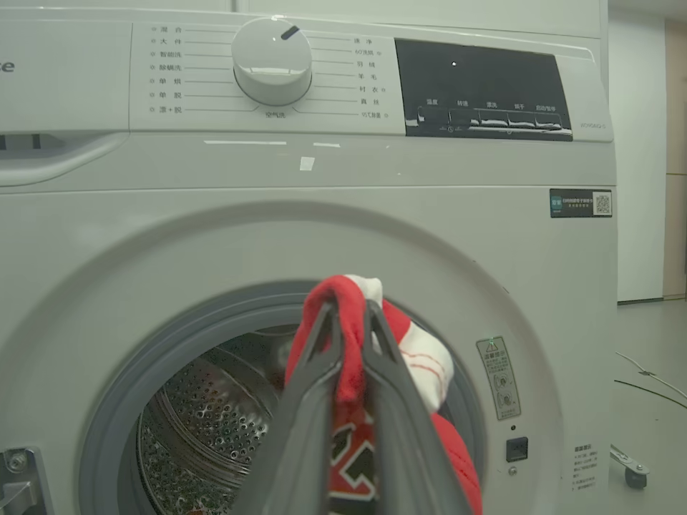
Tell me the distance from the camera to the point at column 274, row 242. Answer in cm. A rough figure will do. Leave out the unit.
24
What distance separates the point at column 658, row 435 from the camera? Answer in cm. A rough figure will do. Leave out the unit.
102
How far is the point at column 104, row 323 to the point at column 658, row 435? Answer in cm. A rough figure will do. Leave out the unit.
148
What is the distance between the camera and the point at column 104, row 323? Answer in cm. A rough figure will do. Leave out the unit.
24
What distance is the point at column 460, row 113 from the camera at? Answer in cm. A rough figure will do. Leave out the unit.
25
Can you see whether the point at column 209, row 58 or the point at column 680, row 124 is farther from the camera?
point at column 680, row 124
